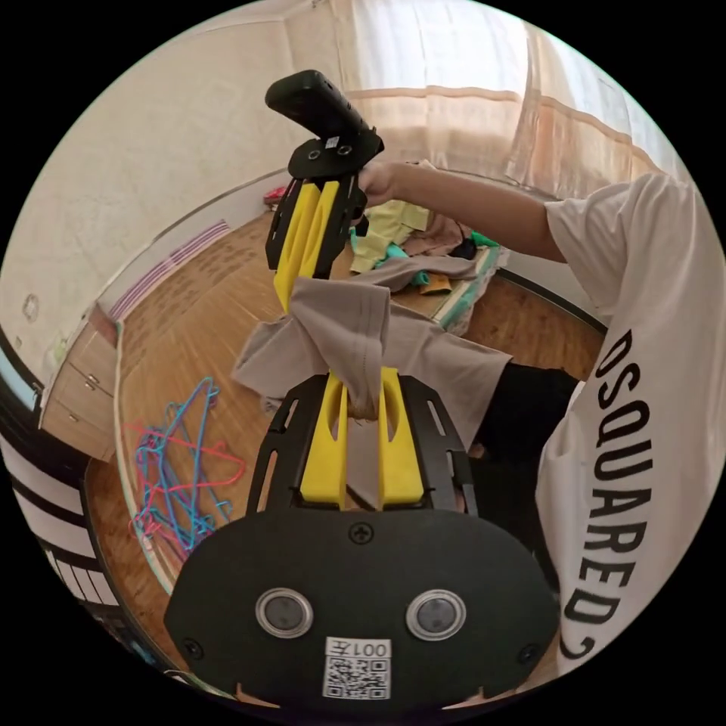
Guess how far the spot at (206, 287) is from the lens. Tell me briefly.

Roughly 87.5 cm.

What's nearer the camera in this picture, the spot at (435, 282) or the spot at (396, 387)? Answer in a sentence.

The nearer one is the spot at (396, 387).

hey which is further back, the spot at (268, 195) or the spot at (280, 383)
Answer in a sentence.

The spot at (268, 195) is deeper.

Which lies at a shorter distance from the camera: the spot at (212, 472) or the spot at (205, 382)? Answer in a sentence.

The spot at (212, 472) is in front.

